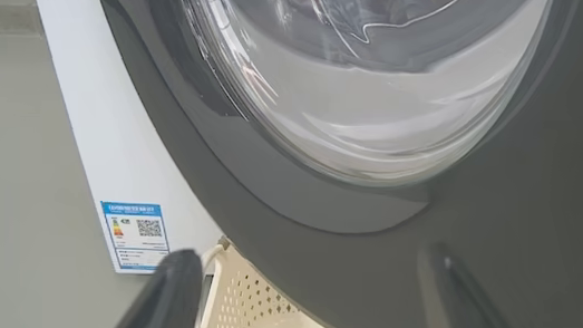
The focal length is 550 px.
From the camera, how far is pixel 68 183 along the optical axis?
0.832 m

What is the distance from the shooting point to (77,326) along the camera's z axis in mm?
622

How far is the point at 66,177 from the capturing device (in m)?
0.842

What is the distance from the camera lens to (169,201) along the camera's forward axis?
0.586 m

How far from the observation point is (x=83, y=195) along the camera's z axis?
806mm

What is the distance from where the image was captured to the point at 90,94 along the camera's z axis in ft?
1.683

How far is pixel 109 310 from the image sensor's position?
0.636 metres

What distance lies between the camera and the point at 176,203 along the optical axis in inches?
23.09

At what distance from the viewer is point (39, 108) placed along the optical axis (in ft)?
3.344
